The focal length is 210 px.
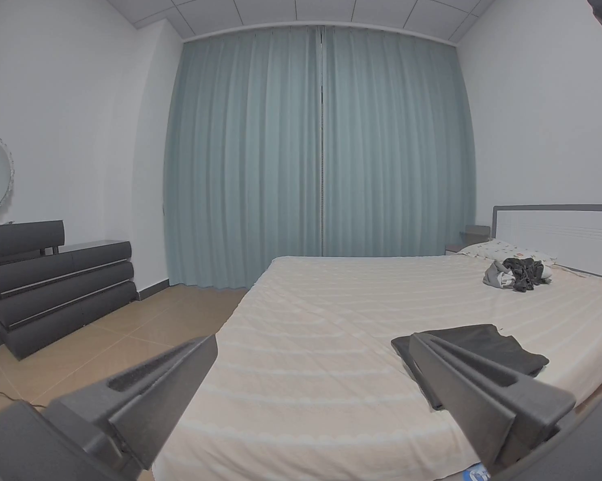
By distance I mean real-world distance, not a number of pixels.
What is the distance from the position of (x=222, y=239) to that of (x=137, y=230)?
823 mm

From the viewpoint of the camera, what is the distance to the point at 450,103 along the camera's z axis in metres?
1.704

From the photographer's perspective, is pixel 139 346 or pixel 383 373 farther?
pixel 139 346

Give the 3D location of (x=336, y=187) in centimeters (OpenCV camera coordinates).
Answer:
(32.8, -49.0, 189.4)

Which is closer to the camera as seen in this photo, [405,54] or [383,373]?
[383,373]

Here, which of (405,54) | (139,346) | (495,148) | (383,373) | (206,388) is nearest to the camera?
(206,388)

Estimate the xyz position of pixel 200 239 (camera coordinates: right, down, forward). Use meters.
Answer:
(-1.022, -0.011, 2.027)

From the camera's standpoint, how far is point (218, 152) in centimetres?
191.8

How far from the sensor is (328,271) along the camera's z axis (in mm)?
1244

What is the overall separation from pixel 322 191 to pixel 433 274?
3.927 ft

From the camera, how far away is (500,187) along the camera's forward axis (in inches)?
57.26

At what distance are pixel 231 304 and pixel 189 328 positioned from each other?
1.610ft

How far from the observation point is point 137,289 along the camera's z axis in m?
1.641

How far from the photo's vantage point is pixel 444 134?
176.0 centimetres

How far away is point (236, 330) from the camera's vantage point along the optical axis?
1.781 feet

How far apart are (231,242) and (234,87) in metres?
1.611

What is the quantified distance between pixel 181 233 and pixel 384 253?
2.069 metres

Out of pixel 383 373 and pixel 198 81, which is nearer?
pixel 383 373

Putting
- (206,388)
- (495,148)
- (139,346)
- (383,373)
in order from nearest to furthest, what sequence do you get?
(206,388) < (383,373) < (139,346) < (495,148)

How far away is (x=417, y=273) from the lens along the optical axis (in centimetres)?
111.6

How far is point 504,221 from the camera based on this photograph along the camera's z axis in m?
1.409

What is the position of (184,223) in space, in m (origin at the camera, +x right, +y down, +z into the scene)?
(-1.208, -0.169, 2.017)

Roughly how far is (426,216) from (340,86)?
156.1 cm
